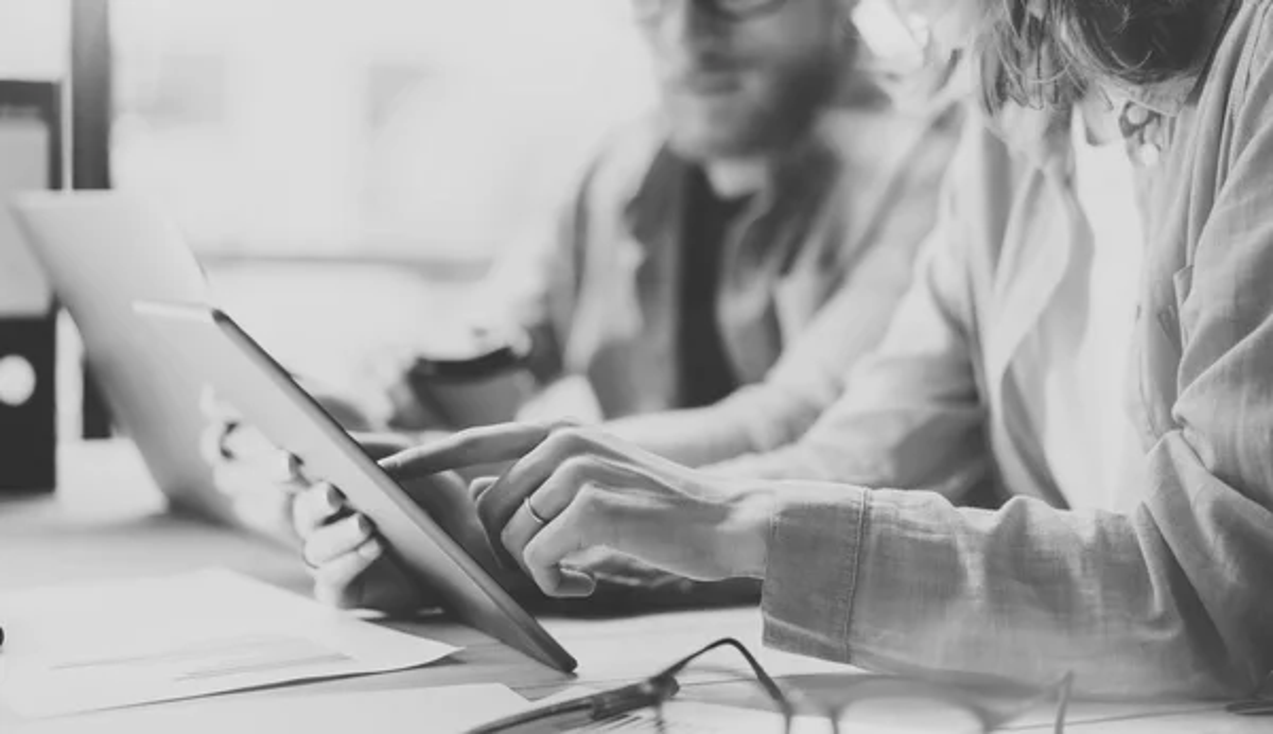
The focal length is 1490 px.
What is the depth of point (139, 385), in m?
1.301
